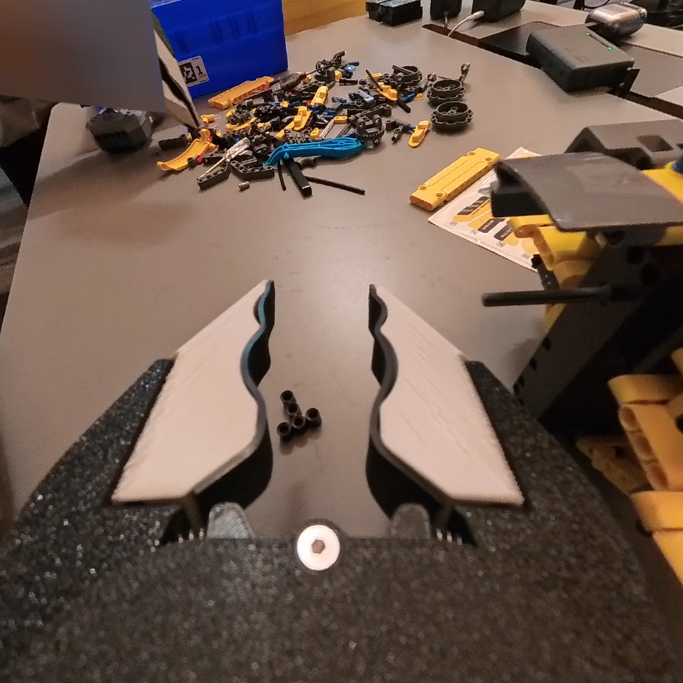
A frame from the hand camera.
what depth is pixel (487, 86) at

About 15.4 in.

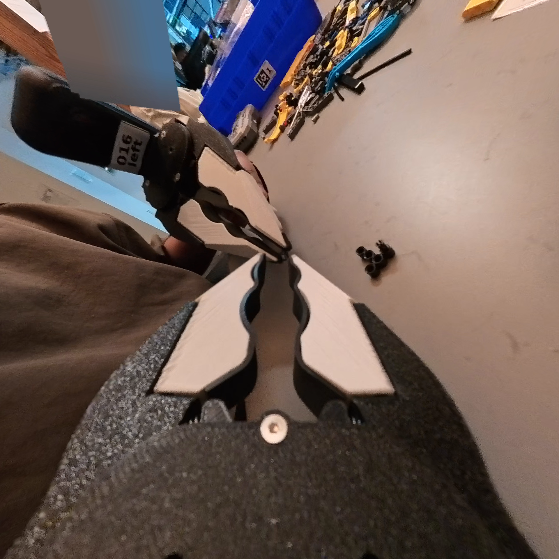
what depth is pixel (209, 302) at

About 3.7 in.

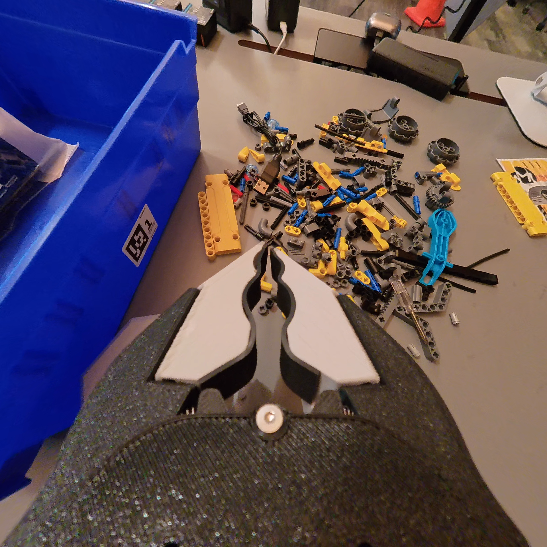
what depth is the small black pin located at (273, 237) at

About 8.5 in.

